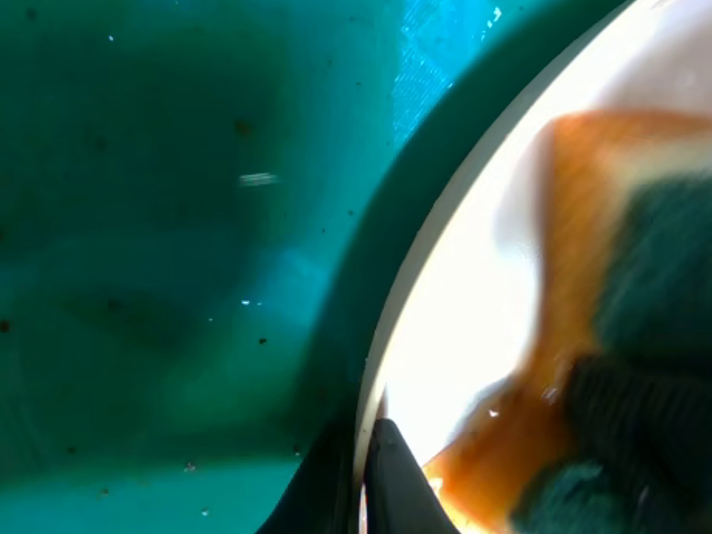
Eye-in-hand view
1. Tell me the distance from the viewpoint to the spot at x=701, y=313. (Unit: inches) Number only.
3.3
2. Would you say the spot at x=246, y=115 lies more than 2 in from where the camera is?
yes
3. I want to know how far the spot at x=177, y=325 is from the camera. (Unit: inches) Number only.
3.1
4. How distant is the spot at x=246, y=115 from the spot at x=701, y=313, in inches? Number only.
3.2
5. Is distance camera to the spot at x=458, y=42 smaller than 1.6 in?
no
